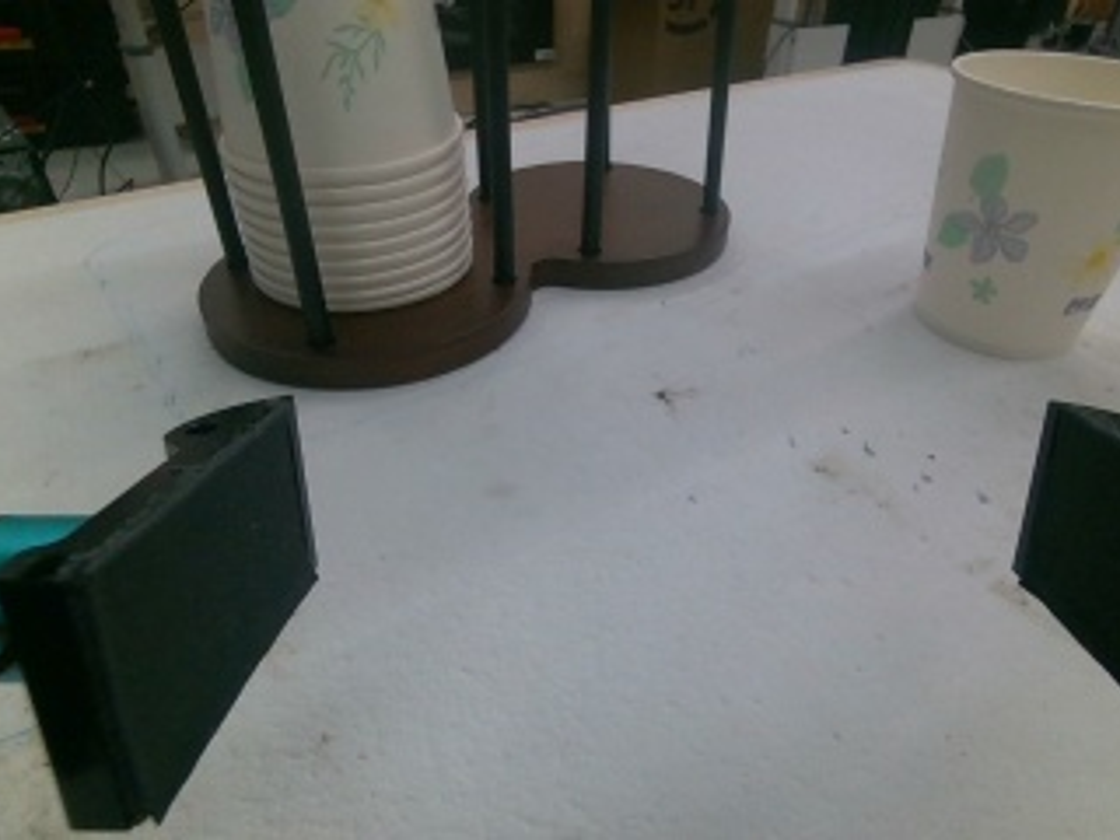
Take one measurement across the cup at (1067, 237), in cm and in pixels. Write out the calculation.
Actual size: about 9.6 cm
Edge pixels: (1048, 356), (1096, 59)
Size in pixels = sqrt((1096 - 1048)^2 + (356 - 59)^2) = 301 px
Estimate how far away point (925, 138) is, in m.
0.448
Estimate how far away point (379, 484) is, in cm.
18.7
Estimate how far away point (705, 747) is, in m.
0.135
